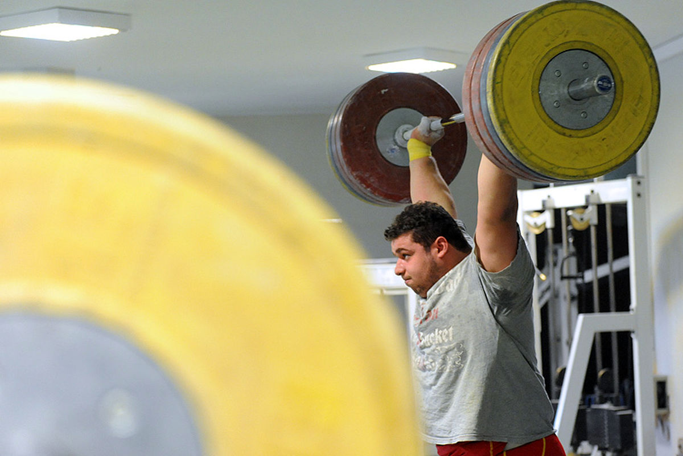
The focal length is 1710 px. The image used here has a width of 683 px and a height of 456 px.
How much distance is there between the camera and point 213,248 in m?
0.86

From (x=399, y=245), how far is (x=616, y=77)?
46.8 inches

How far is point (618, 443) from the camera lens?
8.74 metres

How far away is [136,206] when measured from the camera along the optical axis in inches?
33.9

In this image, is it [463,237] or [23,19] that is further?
[23,19]

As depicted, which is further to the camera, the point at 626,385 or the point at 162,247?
the point at 626,385

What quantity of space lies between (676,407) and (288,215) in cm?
894

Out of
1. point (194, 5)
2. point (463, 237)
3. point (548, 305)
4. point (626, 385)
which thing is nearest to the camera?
point (463, 237)

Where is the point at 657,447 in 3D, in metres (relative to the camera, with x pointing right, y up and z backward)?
(1.87, -1.30, -10.17)

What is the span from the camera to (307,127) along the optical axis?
13750 mm

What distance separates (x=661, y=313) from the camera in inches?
396

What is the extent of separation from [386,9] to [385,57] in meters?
2.02

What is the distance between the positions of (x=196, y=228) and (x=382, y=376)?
12cm

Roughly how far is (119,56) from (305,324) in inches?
352

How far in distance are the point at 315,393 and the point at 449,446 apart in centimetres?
371

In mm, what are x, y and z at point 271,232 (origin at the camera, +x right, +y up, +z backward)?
(-36, -2, -876)

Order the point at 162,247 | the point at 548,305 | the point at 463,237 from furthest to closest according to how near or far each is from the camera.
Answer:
the point at 548,305 > the point at 463,237 > the point at 162,247

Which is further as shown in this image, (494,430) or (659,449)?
(659,449)

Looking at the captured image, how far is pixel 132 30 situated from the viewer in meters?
8.42

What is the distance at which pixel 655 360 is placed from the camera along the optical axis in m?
10.2

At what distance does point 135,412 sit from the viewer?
83cm

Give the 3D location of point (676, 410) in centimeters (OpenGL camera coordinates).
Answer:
(187, -102, -958)

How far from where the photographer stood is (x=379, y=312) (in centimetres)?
88
